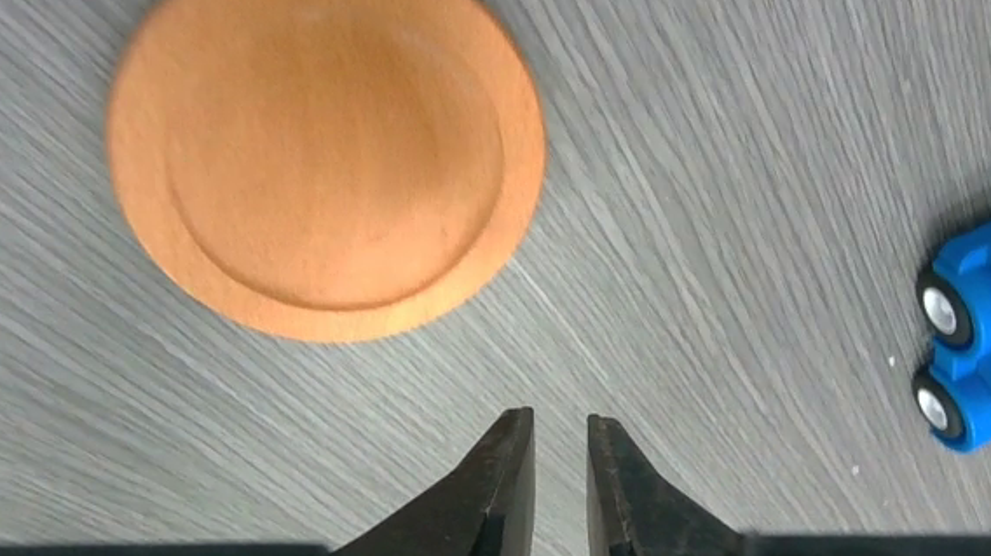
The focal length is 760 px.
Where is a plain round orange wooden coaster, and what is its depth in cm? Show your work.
Pixel: (327, 124)
Endpoints: (109, 140), (543, 140)
Size in the image = 543 − 109 = 434 px
Physical size ≈ 8.7 cm
Depth = focal length × physical size / size in the image = 760 × 8.7 / 434 = 15.2 cm
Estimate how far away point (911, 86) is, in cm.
20.4
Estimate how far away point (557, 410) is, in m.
0.232
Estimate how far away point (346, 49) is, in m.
0.148
